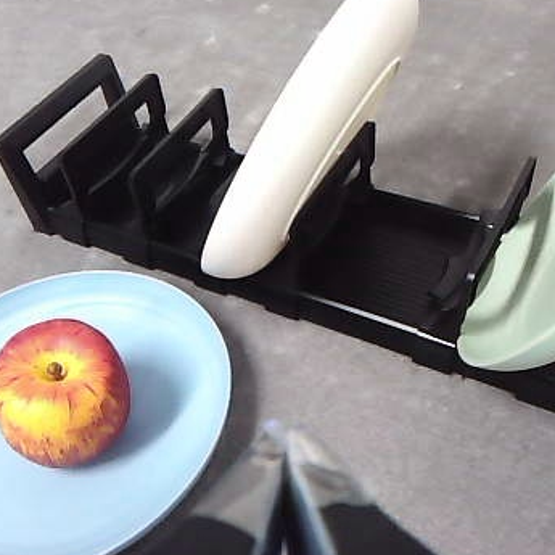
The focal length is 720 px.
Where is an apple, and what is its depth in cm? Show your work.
Location: (57, 383)
Endpoints: (37, 323), (83, 462)
Apparent size = √((83 - 37)² + (462 - 323)²) = 146 px
Actual size ≈ 7.6 cm
Depth = focal length · actual size / apparent size = 720 · 7.6 / 146 = 37.5 cm
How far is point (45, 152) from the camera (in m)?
0.590
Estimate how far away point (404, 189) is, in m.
0.518
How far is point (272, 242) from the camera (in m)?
0.380
